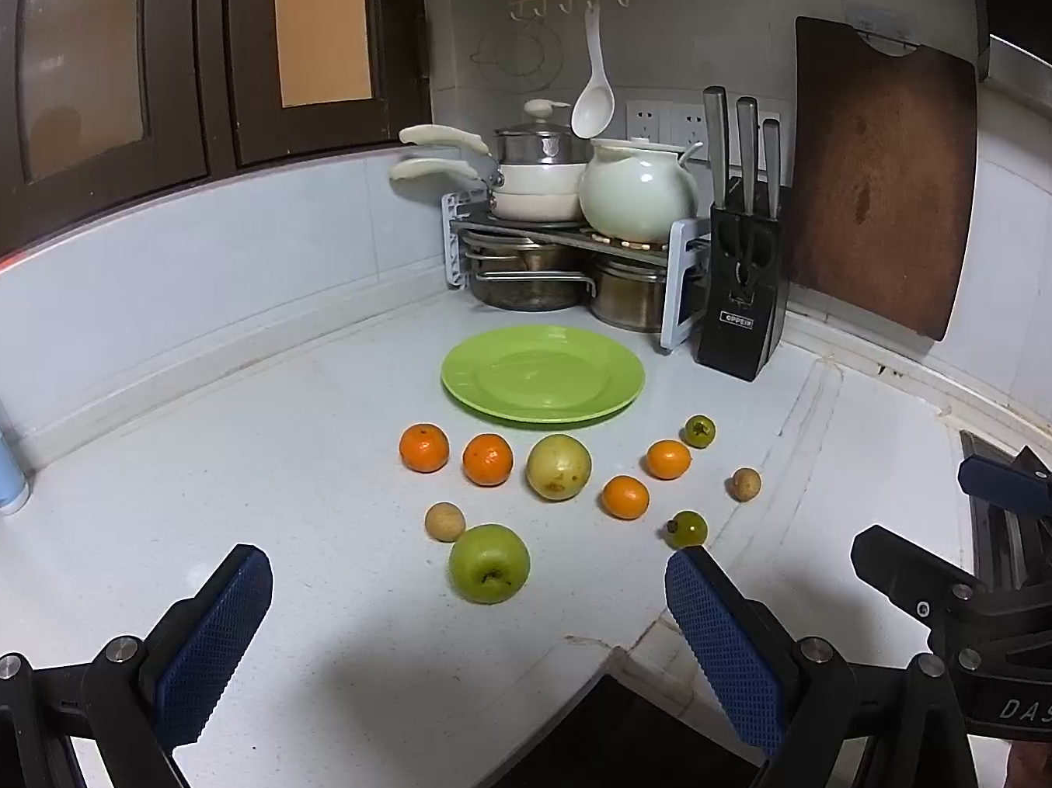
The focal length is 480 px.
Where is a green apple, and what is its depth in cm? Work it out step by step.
Pixel: (489, 560)
Opposite edges: (449, 564), (529, 564)
Apparent span = 529 - 449 = 80 px
Physical span ~ 4.8 cm
Depth = focal length * physical span / apparent span = 480 * 4.8 / 80 = 28.8 cm
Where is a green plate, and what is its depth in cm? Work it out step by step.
Pixel: (536, 371)
Opposite edges: (441, 374), (644, 374)
Apparent span = 644 - 441 = 203 px
Physical span ~ 22.0 cm
Depth = focal length * physical span / apparent span = 480 * 22.0 / 203 = 52.0 cm
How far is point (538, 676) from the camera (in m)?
0.243
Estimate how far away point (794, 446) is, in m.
0.399
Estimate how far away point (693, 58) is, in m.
0.504
